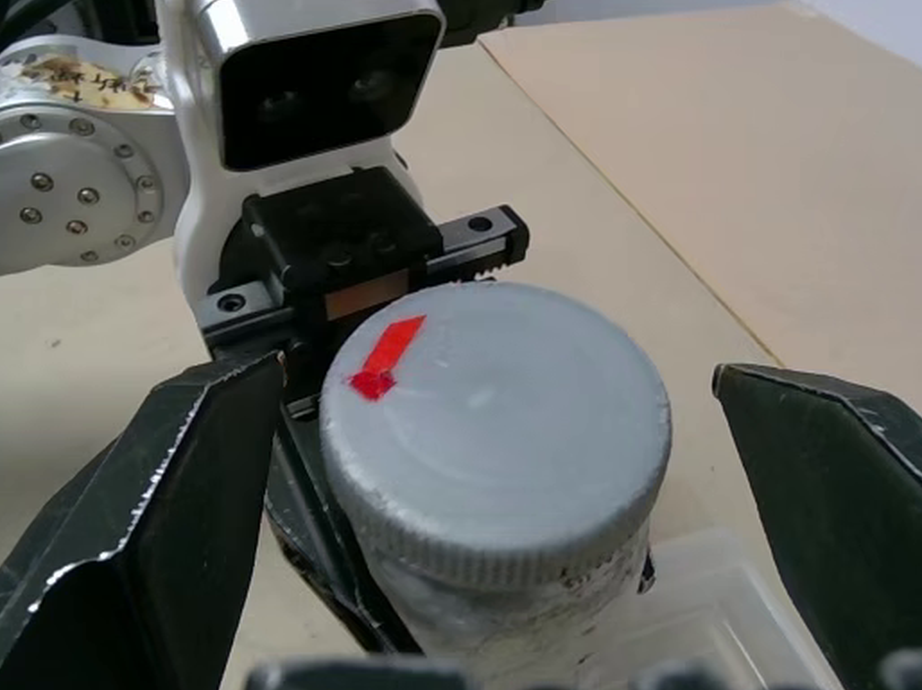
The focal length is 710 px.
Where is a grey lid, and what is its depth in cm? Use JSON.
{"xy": [504, 468], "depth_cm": 8.6}
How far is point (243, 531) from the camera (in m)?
0.082
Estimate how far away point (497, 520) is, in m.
0.081
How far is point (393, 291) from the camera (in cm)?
14.7
